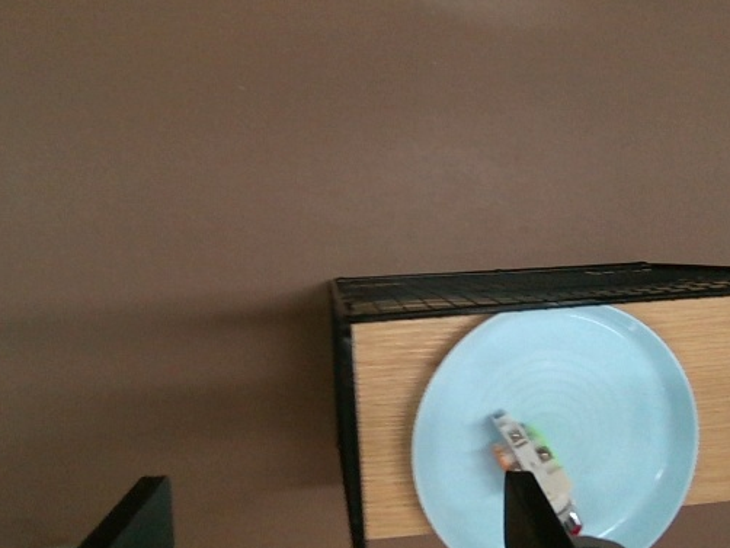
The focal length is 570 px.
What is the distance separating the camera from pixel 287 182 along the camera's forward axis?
0.495 m

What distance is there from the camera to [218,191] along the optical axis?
0.491 m

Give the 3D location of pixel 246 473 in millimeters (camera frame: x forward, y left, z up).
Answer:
(510, 107, -180)

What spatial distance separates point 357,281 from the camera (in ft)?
1.591

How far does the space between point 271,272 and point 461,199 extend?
0.183 m

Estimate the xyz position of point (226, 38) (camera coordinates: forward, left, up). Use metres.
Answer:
(0.482, 0.119, 0.201)

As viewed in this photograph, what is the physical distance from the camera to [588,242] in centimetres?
52.3

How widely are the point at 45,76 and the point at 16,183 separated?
0.093m

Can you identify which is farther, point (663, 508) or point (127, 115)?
point (127, 115)

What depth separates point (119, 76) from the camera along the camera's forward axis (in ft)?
1.564

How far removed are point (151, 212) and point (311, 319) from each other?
6.51 inches

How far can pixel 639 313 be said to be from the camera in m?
0.362

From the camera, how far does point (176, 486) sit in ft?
1.657

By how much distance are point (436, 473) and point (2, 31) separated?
487 mm

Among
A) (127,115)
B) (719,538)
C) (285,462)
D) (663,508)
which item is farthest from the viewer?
(719,538)

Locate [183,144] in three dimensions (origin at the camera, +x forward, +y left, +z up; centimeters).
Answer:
(48.5, 15.5, 11.1)

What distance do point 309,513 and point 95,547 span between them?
0.433m

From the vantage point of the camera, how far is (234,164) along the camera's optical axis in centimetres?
49.0

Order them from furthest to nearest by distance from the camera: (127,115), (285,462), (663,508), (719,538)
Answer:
(719,538), (285,462), (127,115), (663,508)

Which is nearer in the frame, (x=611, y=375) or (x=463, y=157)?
(x=611, y=375)

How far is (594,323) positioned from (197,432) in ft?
1.143

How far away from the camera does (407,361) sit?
34.9cm

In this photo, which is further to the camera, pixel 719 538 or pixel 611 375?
pixel 719 538
